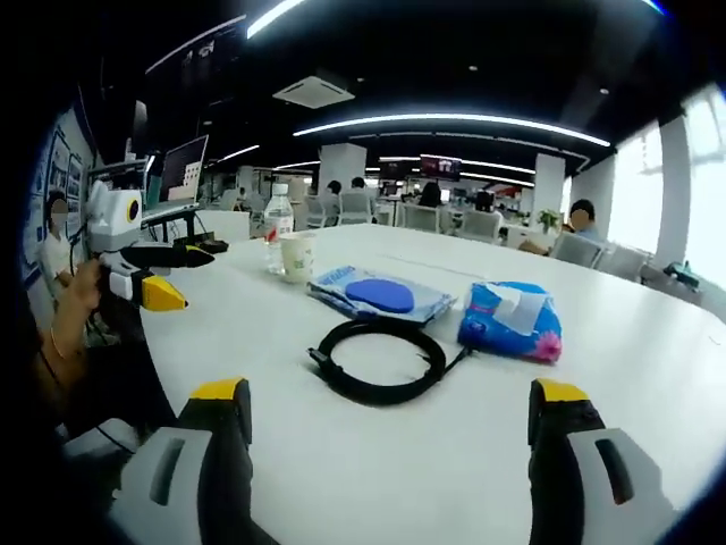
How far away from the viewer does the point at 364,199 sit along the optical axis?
3.73 m

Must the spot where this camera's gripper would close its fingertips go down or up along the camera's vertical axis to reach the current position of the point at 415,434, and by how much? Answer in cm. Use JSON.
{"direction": "down", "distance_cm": 6.6}

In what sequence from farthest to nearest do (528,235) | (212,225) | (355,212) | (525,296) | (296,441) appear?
(355,212) > (528,235) > (212,225) > (525,296) > (296,441)

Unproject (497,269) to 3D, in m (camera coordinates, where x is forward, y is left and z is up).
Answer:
(0.638, -0.325, 0.020)

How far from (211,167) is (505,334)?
703.9 cm

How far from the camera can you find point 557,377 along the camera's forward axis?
0.21m

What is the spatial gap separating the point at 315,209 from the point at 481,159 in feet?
13.18

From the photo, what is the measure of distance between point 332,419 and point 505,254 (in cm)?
90.6

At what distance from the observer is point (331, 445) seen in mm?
140

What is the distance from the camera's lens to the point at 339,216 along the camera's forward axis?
3.84 metres

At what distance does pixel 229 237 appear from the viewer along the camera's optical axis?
6.226 ft

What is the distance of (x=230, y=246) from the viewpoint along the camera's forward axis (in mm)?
673

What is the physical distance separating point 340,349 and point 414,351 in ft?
0.27

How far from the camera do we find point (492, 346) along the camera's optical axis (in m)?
0.26

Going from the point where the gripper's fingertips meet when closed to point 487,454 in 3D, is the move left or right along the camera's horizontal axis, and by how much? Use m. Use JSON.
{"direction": "right", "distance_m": 0.066}

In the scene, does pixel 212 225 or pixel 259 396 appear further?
pixel 212 225

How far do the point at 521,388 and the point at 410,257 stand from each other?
51.6 cm

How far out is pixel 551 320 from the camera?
0.756 ft

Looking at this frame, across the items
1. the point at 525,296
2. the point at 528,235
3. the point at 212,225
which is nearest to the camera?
the point at 525,296

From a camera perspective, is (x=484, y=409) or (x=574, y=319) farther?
(x=574, y=319)

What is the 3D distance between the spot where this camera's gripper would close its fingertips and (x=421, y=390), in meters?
0.09

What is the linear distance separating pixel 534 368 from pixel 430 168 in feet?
14.50

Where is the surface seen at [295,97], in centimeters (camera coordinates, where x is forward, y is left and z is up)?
(283.6, 141.1, 285.4)

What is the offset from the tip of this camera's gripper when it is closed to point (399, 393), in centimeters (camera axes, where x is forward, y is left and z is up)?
(6.3, -0.2, -4.6)

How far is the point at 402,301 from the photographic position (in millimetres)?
350

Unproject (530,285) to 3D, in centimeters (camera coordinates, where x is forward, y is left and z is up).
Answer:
(27.4, -19.2, -1.2)

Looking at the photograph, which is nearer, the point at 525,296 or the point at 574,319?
the point at 525,296
